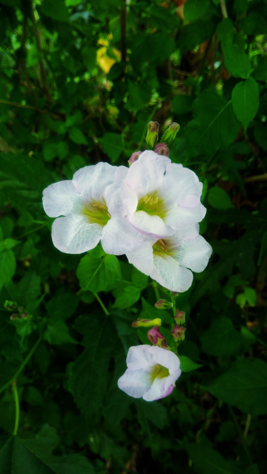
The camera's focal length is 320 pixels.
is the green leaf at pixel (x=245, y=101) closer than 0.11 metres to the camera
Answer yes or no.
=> no
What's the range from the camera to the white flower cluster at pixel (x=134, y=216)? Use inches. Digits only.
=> 5.3
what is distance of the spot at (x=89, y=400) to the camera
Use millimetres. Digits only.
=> 223
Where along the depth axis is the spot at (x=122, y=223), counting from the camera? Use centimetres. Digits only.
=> 13.7
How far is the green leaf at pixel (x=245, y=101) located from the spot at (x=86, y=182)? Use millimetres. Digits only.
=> 103
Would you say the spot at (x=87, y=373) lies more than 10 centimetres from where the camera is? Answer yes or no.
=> yes
